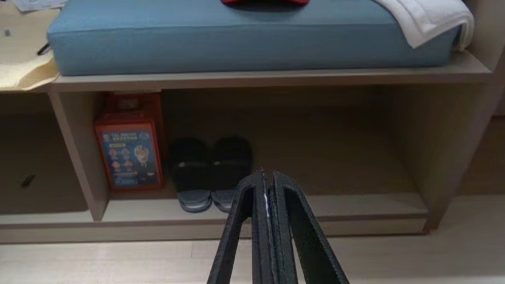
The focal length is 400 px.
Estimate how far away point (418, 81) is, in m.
0.713
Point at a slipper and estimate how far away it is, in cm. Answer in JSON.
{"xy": [189, 157], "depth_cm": 104.4}
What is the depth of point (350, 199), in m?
0.981
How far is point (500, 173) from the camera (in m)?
1.151
